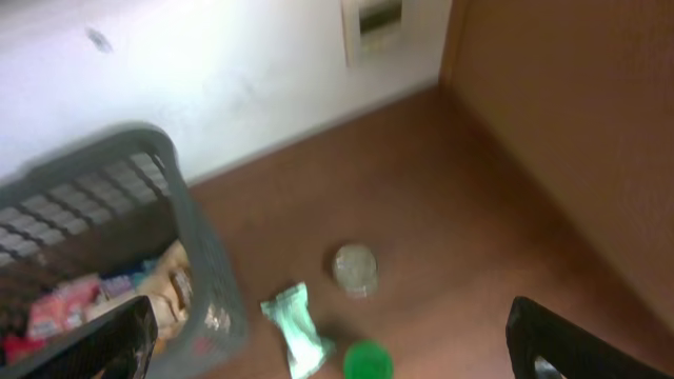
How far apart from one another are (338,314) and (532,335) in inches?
19.92

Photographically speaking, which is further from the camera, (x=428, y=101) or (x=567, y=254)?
(x=428, y=101)

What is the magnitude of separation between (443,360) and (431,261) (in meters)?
0.15

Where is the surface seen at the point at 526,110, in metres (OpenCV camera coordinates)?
(0.340, -0.139, 0.601)

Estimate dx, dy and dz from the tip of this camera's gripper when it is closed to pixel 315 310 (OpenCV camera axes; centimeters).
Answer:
(-3.1, 16.7, 47.0)

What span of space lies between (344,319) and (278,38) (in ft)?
1.53

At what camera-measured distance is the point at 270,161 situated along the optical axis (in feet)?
2.36

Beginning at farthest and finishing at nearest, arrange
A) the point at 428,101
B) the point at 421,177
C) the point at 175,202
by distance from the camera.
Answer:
the point at 428,101 > the point at 421,177 > the point at 175,202

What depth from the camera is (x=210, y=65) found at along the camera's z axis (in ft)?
1.75

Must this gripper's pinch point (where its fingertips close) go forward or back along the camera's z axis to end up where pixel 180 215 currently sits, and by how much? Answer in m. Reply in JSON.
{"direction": "forward", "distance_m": 0.274}

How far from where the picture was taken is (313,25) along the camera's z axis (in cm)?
55.4

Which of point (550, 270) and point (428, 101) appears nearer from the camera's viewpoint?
point (550, 270)

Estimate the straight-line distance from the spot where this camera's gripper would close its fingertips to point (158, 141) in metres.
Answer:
0.40

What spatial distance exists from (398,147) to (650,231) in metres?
0.41

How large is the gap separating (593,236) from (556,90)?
255 mm

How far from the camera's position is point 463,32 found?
2.207 feet

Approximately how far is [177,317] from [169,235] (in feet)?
0.52

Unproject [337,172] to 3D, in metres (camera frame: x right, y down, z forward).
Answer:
(0.007, -0.033, 0.692)

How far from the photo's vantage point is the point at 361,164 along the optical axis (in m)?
0.69

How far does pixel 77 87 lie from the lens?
471mm

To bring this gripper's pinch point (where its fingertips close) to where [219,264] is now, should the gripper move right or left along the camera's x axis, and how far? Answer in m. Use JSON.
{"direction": "left", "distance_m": 0.174}

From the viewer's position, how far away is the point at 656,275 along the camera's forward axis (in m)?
0.49

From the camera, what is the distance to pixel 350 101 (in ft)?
2.43

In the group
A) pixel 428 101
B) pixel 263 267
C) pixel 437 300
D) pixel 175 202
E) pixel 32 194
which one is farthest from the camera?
pixel 428 101

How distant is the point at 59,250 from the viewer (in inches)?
20.49

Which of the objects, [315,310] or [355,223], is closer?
[315,310]

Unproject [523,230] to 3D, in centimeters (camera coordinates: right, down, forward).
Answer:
(33.3, 7.3, 59.5)
